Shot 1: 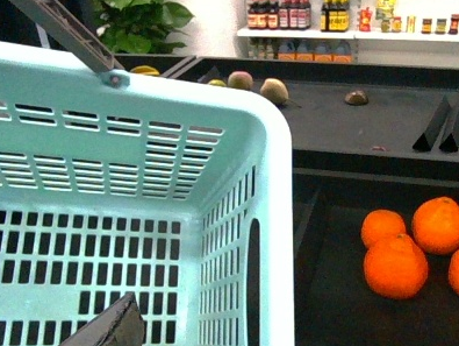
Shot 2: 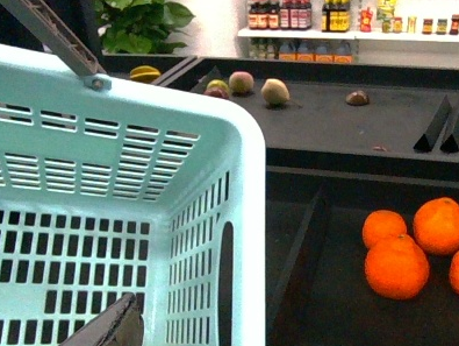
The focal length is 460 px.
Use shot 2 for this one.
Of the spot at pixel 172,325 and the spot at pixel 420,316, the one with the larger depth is the spot at pixel 420,316.
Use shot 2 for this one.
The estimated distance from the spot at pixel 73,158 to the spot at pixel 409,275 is 0.495 m.
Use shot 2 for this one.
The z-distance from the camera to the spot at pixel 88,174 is 0.441 m.
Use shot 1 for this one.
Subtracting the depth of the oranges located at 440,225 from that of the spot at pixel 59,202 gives -0.272 m.
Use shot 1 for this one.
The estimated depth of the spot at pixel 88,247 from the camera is 0.469 m.
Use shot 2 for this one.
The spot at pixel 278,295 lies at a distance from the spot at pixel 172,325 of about 0.128 m.
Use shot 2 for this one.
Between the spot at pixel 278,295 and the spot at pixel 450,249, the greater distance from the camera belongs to the spot at pixel 450,249.
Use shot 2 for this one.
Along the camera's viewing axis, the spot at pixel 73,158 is 0.413 m out.
